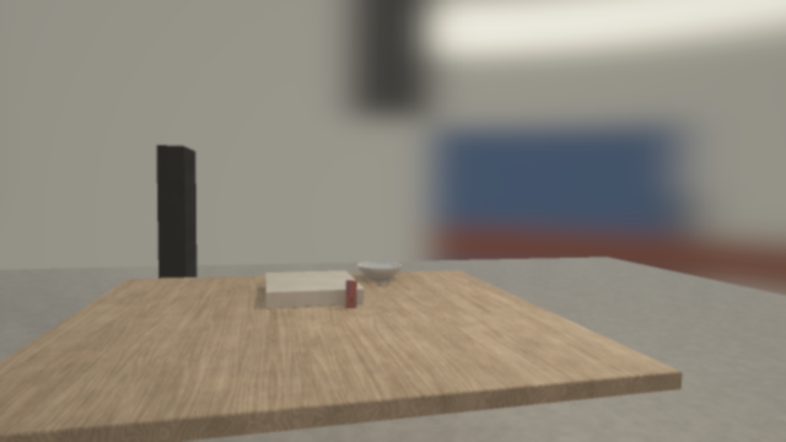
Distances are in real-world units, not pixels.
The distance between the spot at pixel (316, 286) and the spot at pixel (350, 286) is 0.102 metres.
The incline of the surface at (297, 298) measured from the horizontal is 90 deg.
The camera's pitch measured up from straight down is 86 deg.
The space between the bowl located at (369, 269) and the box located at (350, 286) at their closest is 0.289 metres.
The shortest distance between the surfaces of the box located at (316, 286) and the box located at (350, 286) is 0.018 metres.
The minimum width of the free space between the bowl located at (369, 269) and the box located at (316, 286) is 0.056 metres.
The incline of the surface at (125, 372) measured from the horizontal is 0 deg.
